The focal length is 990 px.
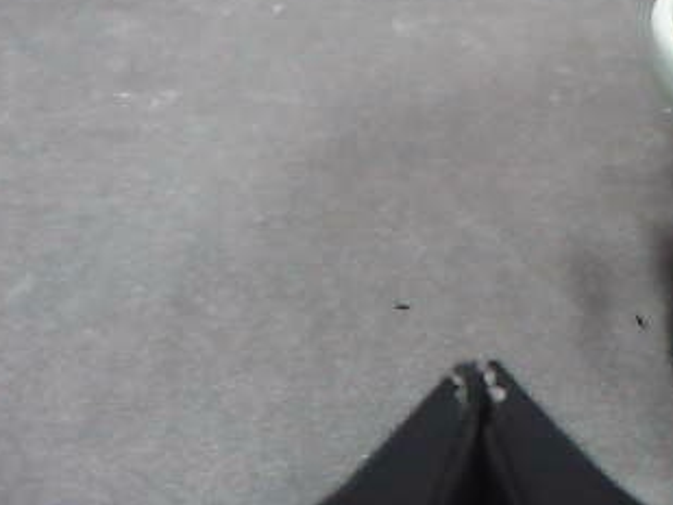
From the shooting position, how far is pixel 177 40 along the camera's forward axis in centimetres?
44.5

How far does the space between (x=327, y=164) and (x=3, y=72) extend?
147 millimetres

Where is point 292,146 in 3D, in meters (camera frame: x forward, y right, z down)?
(0.378, -0.016, -0.040)

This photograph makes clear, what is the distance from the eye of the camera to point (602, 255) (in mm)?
322

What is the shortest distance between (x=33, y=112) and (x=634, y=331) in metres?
0.24

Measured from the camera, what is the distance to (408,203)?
34.9 cm

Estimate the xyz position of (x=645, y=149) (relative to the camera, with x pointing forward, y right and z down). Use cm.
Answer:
(37.1, 12.0, -4.0)

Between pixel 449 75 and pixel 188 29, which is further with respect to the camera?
pixel 188 29

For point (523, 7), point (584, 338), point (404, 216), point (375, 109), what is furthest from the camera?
point (523, 7)

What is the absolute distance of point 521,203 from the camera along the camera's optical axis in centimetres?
34.7

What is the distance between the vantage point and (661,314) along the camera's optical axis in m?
0.30

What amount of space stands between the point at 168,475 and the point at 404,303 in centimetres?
8.7

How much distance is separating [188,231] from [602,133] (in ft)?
0.54

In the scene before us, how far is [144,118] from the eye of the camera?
39.6 cm

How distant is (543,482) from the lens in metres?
0.10

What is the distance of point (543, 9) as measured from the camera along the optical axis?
468 millimetres

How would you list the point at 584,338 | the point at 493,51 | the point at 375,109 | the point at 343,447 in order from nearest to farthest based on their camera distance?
the point at 343,447
the point at 584,338
the point at 375,109
the point at 493,51

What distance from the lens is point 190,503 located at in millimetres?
256

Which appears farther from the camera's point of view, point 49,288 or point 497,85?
point 497,85

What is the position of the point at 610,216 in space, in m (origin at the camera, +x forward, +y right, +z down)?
(0.339, 0.096, -0.012)

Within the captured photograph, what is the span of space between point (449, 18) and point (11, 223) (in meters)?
0.22

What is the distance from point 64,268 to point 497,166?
0.15m

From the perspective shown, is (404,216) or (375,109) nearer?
(404,216)
